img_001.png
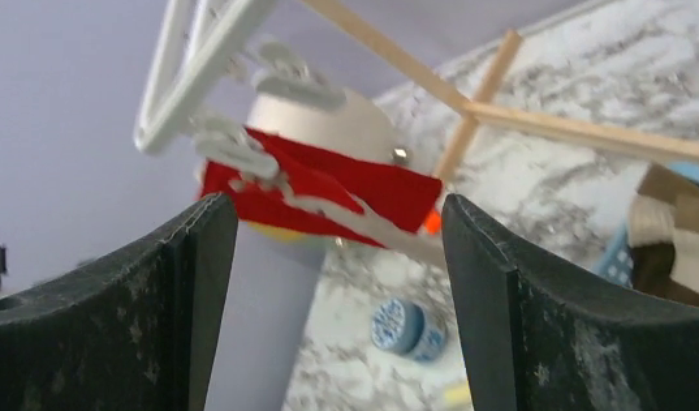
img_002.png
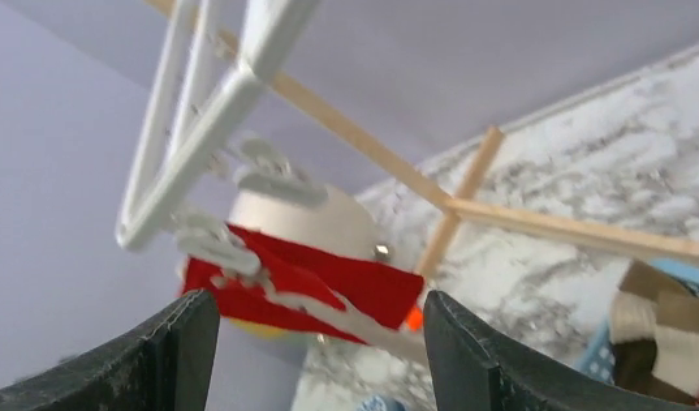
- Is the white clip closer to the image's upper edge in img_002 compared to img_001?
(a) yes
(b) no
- (b)
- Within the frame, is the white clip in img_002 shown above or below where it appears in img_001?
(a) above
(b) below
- (b)
